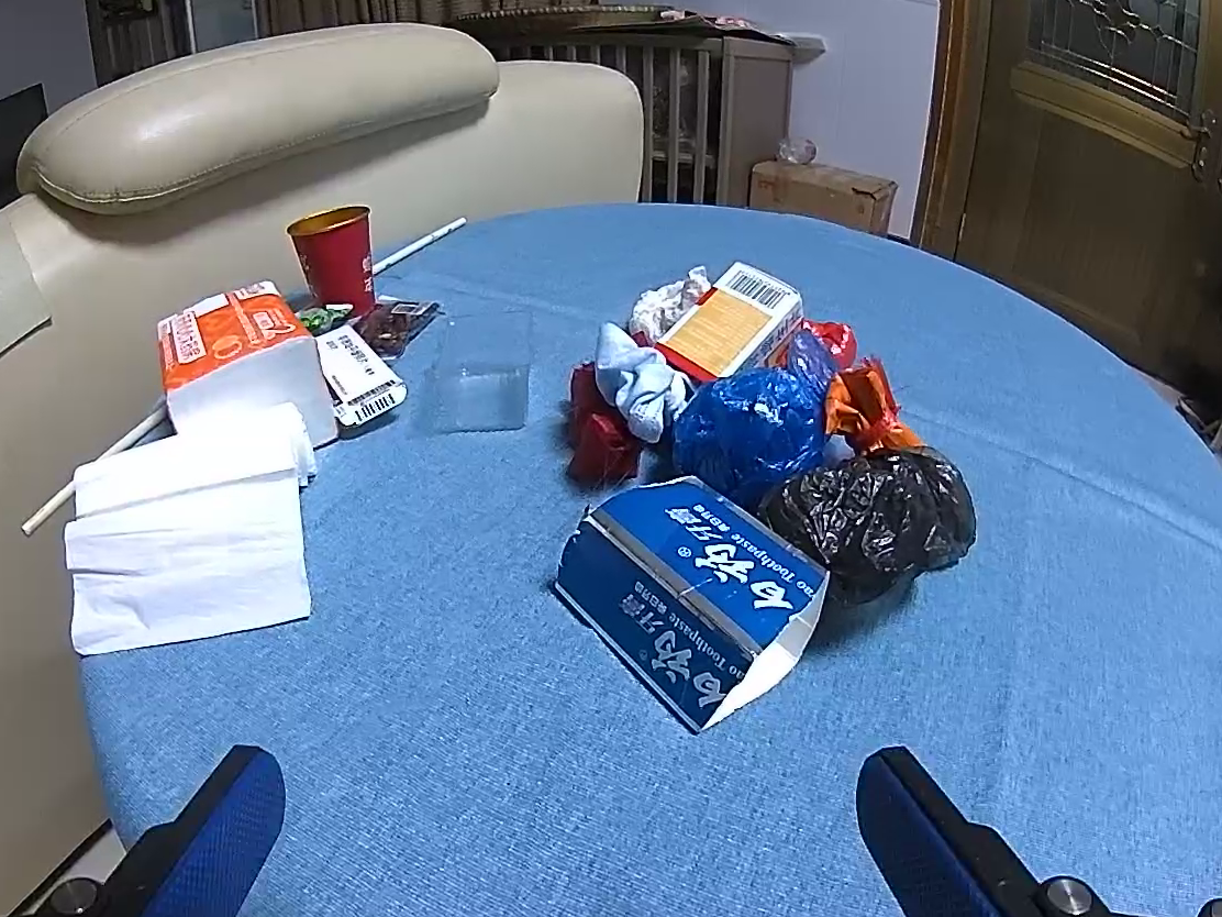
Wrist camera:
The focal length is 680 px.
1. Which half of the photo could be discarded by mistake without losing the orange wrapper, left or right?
left
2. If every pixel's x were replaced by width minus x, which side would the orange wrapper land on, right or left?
left
